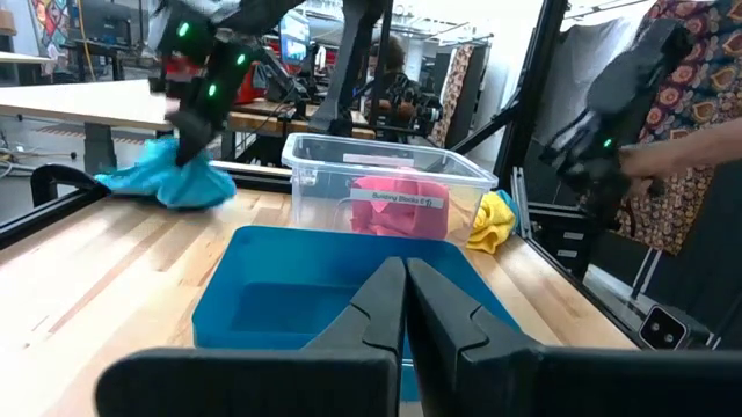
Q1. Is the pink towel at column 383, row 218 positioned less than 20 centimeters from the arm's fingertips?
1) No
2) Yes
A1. 1

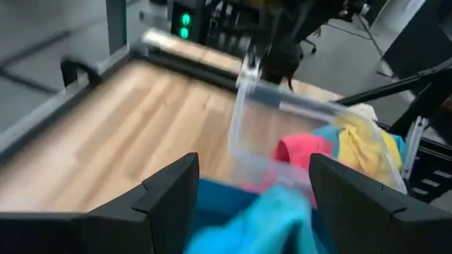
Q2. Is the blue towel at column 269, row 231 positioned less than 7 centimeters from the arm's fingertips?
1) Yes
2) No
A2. 2

